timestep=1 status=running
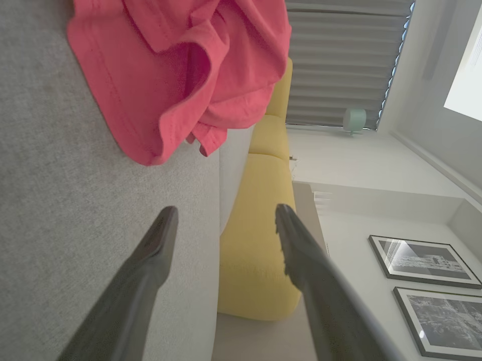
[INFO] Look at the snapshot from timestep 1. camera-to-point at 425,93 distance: 129.0 inches
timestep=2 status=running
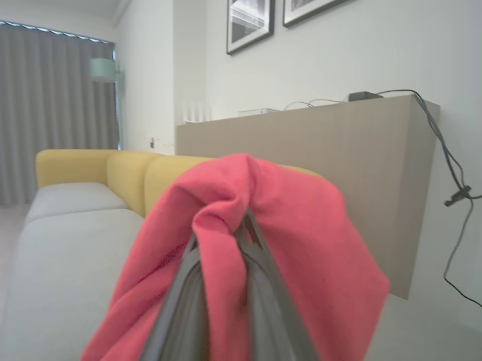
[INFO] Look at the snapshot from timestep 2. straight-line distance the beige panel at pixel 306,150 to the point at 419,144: 13.2 inches
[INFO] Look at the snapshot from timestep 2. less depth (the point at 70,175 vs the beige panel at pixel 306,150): the beige panel at pixel 306,150
